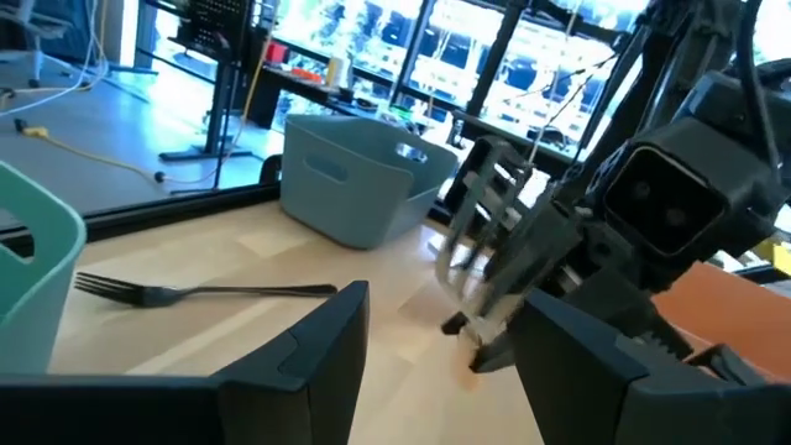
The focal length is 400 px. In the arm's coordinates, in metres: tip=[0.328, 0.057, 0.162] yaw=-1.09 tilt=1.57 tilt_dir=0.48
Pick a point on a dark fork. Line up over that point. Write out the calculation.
Dark fork: pixel (132, 294)
Going straight down, the gripper lands: below the image
Gap right in the image: about -0.166 m
Gap up in the image: about 0.170 m
Image right, in the arm's axes = (cos(yaw), sin(yaw)) = (cos(-1.09), sin(-1.09)) = (0.462, -0.887)
Image up, in the arm's axes = (-sin(yaw), cos(yaw)) = (0.887, 0.462)
Move = gap right * image right + gap up * image up = -0.166 * (0.462, -0.887) + 0.170 * (0.887, 0.462) = (0.074, 0.226) m
Goal = tip + move = (0.328, 0.057) + (0.074, 0.226) = (0.402, 0.283) m
Distance to move = sqrt(0.074^2 + 0.226^2) = 0.238 m
Lined up to begin with (within 0.02 m)? 0.238 >= 0.02, so no
